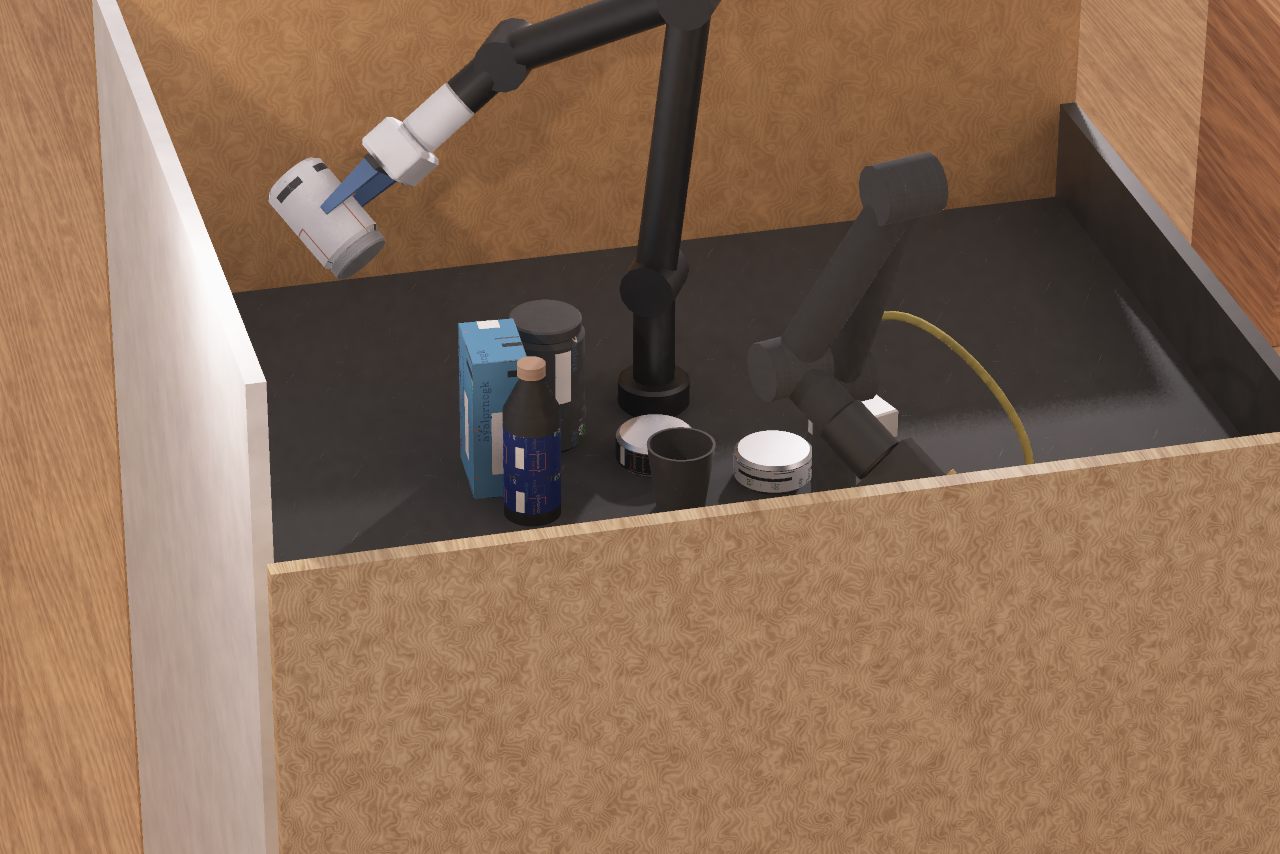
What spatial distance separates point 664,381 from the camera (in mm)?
4975

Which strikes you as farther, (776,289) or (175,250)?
(776,289)

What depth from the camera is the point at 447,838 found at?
14.485ft

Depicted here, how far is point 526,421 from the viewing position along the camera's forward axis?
4720 mm

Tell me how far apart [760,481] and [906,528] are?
1.551ft

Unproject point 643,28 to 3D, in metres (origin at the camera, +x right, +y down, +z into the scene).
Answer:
(0.004, -0.421, 4.806)

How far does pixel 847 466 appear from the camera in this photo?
15.524 feet

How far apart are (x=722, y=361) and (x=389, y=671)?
2.988ft

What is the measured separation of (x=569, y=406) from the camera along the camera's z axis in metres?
4.887

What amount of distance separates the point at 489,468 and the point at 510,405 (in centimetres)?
11.0

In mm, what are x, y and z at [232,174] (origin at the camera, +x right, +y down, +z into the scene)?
(-464, -287, 5178)

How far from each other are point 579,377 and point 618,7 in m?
0.400

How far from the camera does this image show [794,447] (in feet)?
15.939

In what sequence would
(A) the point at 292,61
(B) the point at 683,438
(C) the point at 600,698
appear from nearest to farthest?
(C) the point at 600,698
(B) the point at 683,438
(A) the point at 292,61

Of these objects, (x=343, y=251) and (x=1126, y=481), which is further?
(x=343, y=251)

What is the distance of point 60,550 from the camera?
253.39 inches

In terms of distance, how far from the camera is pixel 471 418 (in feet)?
15.722
